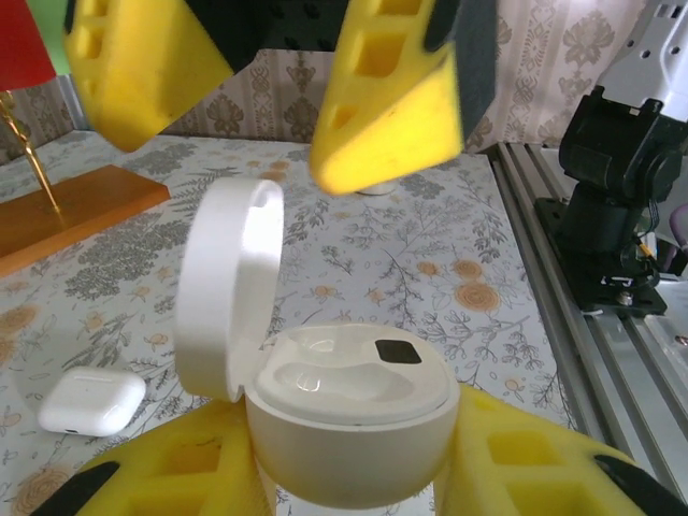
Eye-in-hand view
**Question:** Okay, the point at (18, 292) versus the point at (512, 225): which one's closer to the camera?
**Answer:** The point at (18, 292).

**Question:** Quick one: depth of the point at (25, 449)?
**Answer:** 25.5 cm.

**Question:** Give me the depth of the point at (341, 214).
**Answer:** 49.4 cm.

